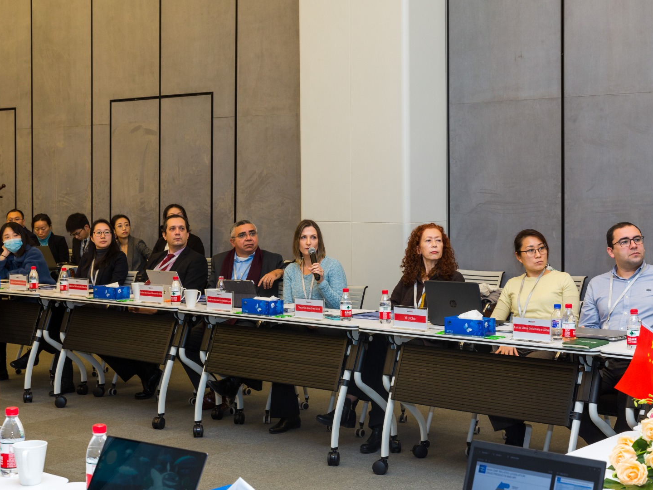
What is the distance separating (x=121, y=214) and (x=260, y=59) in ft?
6.81

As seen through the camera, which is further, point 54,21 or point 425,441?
point 54,21

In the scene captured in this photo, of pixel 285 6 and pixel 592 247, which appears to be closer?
pixel 592 247

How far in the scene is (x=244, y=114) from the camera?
7706mm

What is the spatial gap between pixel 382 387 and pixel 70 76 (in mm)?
6178

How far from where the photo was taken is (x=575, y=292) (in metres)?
4.34

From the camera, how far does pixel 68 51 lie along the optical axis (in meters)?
8.90

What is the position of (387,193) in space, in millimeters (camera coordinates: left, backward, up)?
(-497, -6303, 420)

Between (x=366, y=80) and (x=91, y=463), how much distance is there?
4870 mm

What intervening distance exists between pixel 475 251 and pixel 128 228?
10.9 ft

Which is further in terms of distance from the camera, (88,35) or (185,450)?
(88,35)

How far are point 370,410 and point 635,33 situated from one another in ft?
11.7

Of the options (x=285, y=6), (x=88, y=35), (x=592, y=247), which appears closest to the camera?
(x=592, y=247)

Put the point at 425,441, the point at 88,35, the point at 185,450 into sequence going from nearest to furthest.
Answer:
the point at 185,450 < the point at 425,441 < the point at 88,35

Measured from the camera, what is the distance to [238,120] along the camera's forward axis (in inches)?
305

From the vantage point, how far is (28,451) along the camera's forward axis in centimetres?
192

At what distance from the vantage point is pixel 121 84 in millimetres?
8536

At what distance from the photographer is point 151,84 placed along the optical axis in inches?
328

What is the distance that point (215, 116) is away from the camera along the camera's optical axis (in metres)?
7.91

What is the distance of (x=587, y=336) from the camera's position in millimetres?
3642

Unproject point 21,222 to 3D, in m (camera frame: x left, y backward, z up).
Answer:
(3.35, -8.62, 0.25)

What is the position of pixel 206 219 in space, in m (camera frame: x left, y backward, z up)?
(1.23, -7.97, 0.26)

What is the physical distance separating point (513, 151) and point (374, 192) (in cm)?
118
